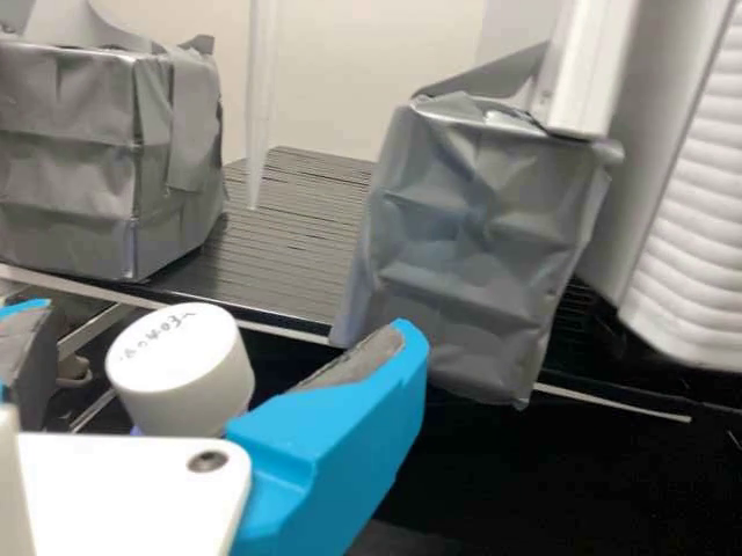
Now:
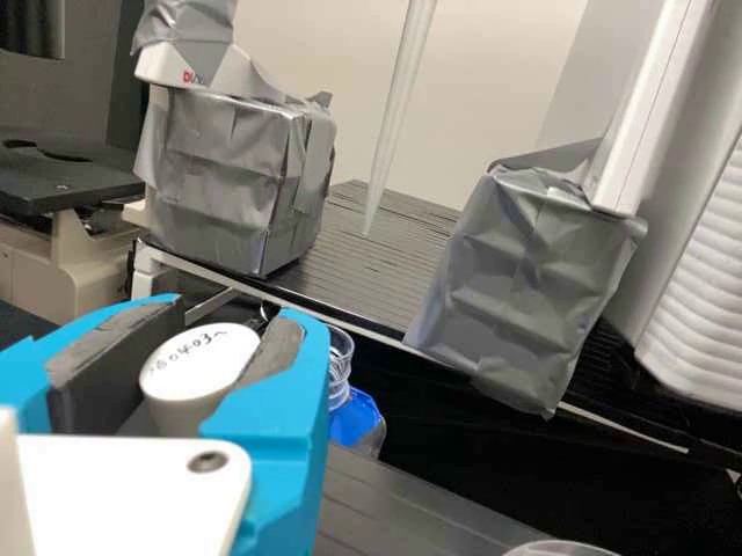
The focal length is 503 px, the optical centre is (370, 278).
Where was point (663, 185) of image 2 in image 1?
[630, 96]
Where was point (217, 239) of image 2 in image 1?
[70, 239]
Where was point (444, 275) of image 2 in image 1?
[367, 249]
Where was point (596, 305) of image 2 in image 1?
[566, 262]
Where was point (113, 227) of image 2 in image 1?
out of view
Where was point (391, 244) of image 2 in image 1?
[320, 215]
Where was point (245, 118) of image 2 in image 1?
[72, 70]
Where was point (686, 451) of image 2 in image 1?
[689, 419]
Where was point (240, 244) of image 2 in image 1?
[101, 243]
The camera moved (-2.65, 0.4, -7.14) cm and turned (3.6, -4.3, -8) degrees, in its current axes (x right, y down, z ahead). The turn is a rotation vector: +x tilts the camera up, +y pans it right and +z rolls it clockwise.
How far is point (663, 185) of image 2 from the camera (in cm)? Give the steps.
In image 1: (630, 96)
Lens distortion: small
Corrected for the turn = (630, 96) rotated by (-3.6, 4.3, 8) degrees = (696, 165)
Shift in x = 696 - 663 = 33 px
Pixels from centre = 696 - 370 = 326 px
Depth = (focal length * move right - pixels from centre * move ahead) / shift = (503 * (-2.65) - 326 * (-7.14)) / 33 = (-1332.95 - (-2327.64)) / 33 = 994.69 / 33 = 30.1 cm
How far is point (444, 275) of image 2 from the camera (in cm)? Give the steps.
In image 1: (367, 249)
Lens distortion: small
Corrected for the turn = (367, 249) rotated by (-3.6, 4.3, 8) degrees = (407, 283)
Shift in x = 407 - 444 = -37 px
Pixels from centre = 407 - 370 = 37 px
Depth = (focal length * move right - pixels from centre * move ahead) / shift = (503 * (-2.65) - 37 * (-7.14)) / (-37) = (-1332.95 - (-264.18)) / (-37) = -1068.77 / (-37) = 28.9 cm
